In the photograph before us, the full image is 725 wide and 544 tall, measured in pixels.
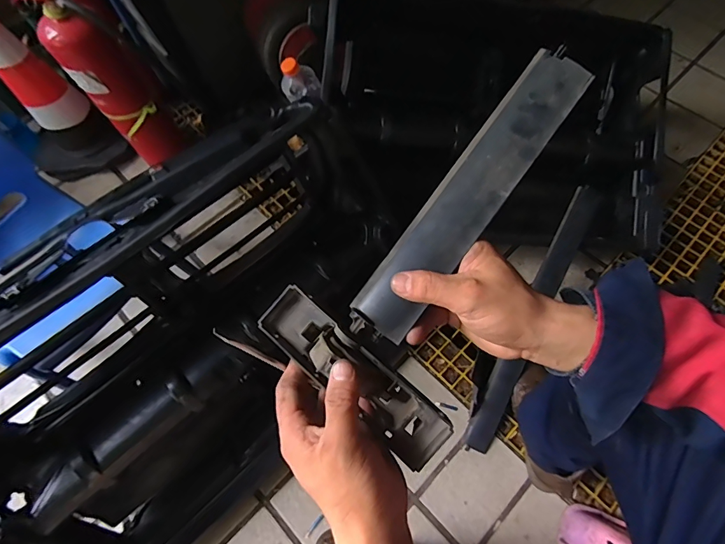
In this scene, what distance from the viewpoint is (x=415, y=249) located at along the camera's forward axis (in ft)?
1.133

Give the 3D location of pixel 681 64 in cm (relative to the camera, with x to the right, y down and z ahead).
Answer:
(104.6, -68.0, 124.7)

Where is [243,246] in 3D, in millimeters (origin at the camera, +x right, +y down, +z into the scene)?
(-308, -68, 1128)

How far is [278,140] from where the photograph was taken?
2.171 ft

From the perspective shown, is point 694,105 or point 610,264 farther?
point 694,105

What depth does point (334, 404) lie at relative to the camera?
0.305 m

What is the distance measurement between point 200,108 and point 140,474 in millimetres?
987

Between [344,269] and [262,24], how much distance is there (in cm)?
78.5

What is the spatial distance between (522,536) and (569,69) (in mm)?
824

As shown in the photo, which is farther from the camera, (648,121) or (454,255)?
(648,121)

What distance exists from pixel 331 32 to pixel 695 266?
1025 mm

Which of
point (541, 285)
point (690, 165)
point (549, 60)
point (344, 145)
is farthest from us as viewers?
point (690, 165)

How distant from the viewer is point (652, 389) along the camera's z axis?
0.295m

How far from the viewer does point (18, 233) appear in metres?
0.828

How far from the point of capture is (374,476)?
287 millimetres

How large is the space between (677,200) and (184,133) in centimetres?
143.9

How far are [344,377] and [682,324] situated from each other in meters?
0.270

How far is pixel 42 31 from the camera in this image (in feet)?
3.082

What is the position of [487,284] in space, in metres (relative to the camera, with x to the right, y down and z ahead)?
(0.097, 0.010, 0.307)

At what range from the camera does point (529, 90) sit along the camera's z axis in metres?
0.339

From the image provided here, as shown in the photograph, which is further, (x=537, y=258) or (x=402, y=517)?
(x=537, y=258)

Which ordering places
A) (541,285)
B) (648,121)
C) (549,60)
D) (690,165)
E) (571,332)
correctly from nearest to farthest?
(571,332) < (549,60) < (541,285) < (648,121) < (690,165)

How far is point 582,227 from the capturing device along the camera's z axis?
2.851 ft
